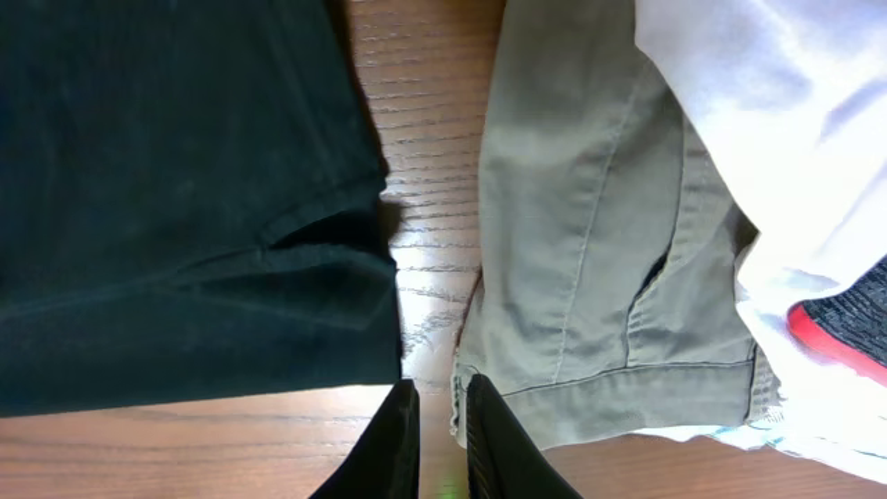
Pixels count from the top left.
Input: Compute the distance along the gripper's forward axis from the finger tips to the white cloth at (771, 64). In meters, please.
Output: 0.056
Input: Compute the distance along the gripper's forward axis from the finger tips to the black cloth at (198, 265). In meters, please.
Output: 0.096
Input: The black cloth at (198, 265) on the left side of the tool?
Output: yes
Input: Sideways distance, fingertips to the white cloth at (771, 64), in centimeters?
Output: 8.8 right
